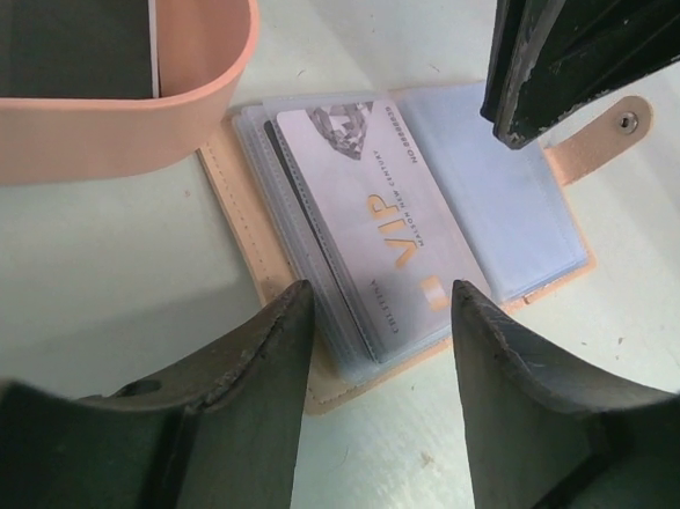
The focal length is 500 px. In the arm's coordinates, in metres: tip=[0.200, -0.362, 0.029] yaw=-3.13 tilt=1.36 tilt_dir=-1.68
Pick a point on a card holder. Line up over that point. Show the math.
Card holder: pixel (604, 139)
Spot straight below the gripper: (368, 301)
Offset right in the image ~ 0.114 m
Offset up in the image ~ 0.092 m
Image right, in the arm's axes = (cos(yaw), sin(yaw)) = (cos(-3.13), sin(-3.13)) = (-1.000, -0.012)
Image up, in the arm's axes = (-sin(yaw), cos(yaw)) = (0.012, -1.000)
Move = offset right * image right + offset up * image up = 0.114 * (-1.000, -0.012) + 0.092 * (0.012, -1.000) = (-0.113, -0.093) m
Goal = tip + move = (0.200, -0.362) + (-0.113, -0.093) = (0.087, -0.455) m
Length of the move = sqrt((-0.113)**2 + (-0.093)**2) = 0.146 m
Lined up before moving (within 0.02 m)? 0.146 >= 0.02, so no
